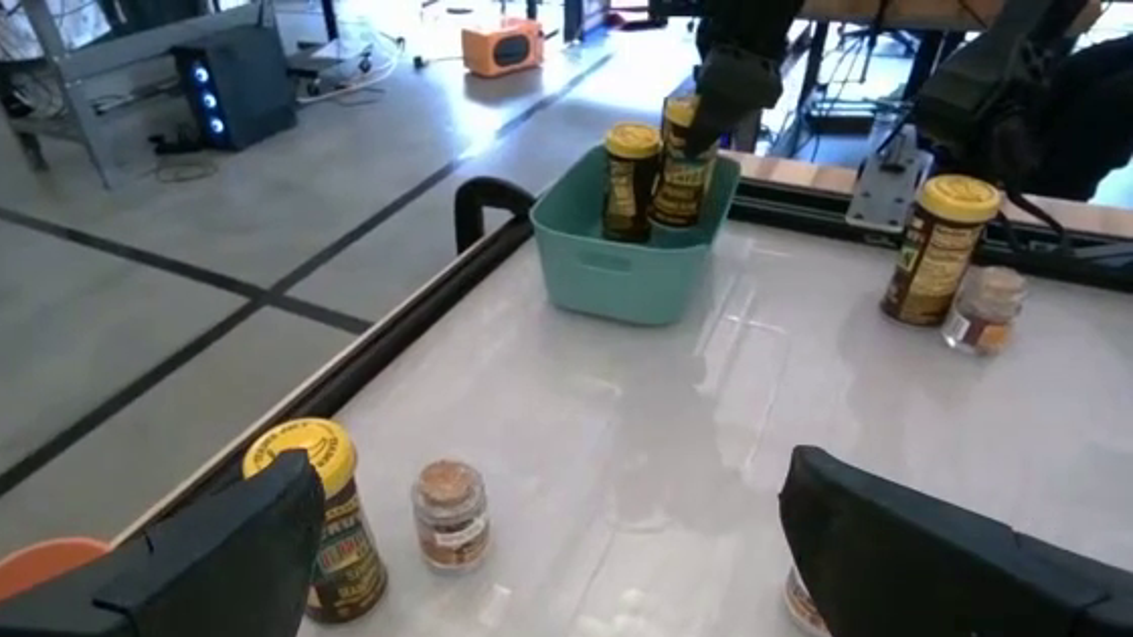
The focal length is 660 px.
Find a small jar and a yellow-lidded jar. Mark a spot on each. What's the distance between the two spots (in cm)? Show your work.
Small jar: at (452, 518), depth ≈ 34.5 cm
Yellow-lidded jar: at (960, 201), depth ≈ 46.5 cm
Difference in the image plane ≈ 40.9 cm
Depth difference = 46.5 - 34.5 = 12.0 cm
Distance = sqrt(difference in the image plane^2 + depth difference^2) = sqrt(40.9^2 + 12.0^2) = 42.6 cm
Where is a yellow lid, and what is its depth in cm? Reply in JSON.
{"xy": [330, 437], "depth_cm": 30.7}
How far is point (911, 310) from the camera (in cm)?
51.8
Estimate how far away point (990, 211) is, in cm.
46.0
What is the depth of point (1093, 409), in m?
0.44
